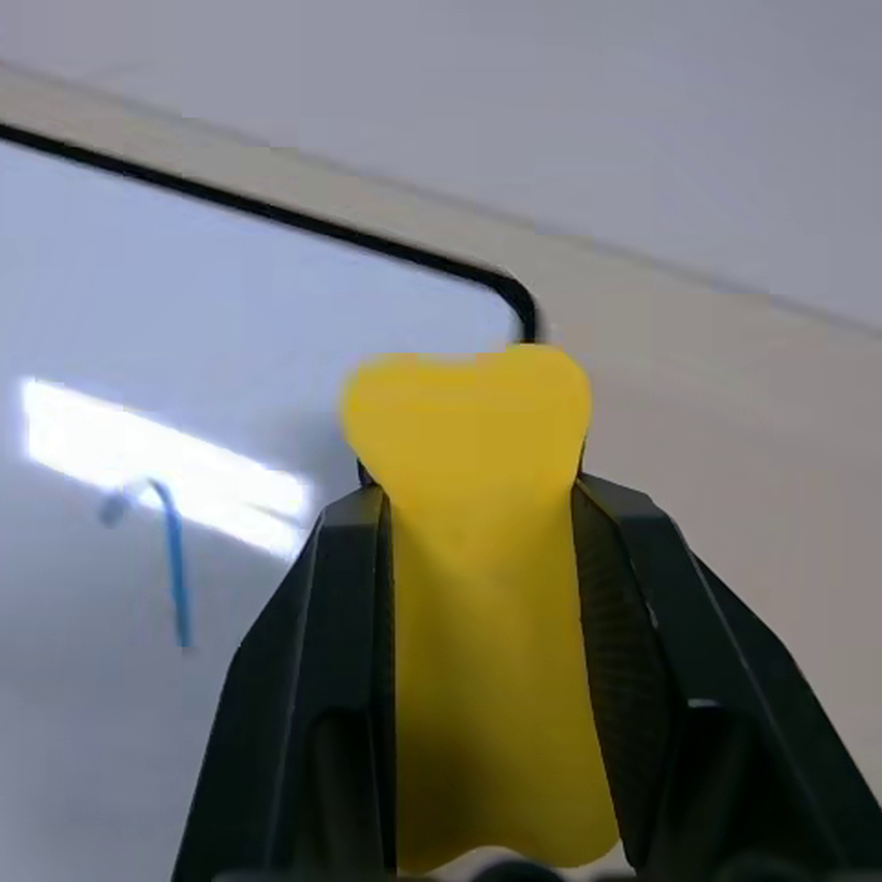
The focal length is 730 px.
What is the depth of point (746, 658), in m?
0.065
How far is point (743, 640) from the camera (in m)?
0.067
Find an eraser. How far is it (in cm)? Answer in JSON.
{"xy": [482, 607], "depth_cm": 9.4}
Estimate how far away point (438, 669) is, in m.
0.092
